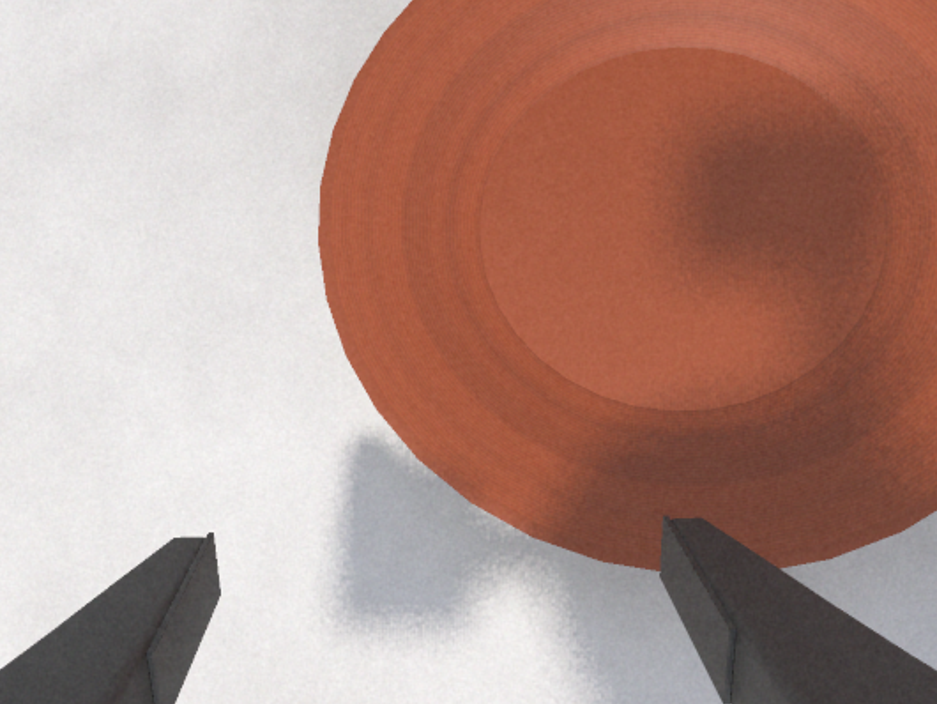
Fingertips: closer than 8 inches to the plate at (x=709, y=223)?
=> Yes
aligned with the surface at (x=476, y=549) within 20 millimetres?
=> No
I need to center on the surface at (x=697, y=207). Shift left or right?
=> right
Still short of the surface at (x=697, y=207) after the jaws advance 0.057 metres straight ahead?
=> Yes
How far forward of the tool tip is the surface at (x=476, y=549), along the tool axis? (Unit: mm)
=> 54
